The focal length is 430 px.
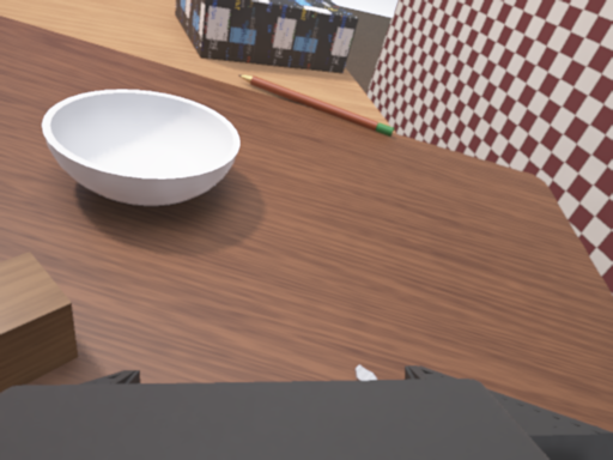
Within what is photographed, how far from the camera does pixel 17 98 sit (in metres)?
0.280

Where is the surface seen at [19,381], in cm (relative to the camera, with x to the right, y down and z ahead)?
(-9.1, 4.8, 13.8)

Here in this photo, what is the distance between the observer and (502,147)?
27.04 inches

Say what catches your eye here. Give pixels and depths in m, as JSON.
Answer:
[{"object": "cube", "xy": [32, 322], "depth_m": 0.129}, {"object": "bowl", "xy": [140, 145], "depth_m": 0.260}, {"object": "pen", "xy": [319, 104], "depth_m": 0.382}, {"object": "box", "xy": [269, 31], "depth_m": 0.433}]

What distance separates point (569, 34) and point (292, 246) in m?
0.570

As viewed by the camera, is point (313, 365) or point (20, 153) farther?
point (20, 153)

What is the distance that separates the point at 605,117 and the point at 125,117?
21.47 inches

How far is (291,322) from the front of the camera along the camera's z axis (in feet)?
0.617

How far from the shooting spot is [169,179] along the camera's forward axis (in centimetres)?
19.5

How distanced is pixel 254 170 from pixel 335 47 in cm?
25.7

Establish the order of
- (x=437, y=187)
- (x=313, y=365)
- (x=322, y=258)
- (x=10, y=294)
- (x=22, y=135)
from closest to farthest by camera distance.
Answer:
1. (x=10, y=294)
2. (x=313, y=365)
3. (x=322, y=258)
4. (x=22, y=135)
5. (x=437, y=187)

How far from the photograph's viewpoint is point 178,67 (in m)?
0.392

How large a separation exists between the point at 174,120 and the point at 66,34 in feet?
0.701

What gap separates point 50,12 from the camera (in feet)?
1.395

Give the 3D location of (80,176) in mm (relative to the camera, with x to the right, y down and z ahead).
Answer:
(-101, -24, 195)

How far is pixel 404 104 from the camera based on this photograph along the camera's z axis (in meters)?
0.985

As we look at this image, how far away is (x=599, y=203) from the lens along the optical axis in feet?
1.732

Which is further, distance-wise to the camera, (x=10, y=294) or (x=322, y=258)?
(x=322, y=258)
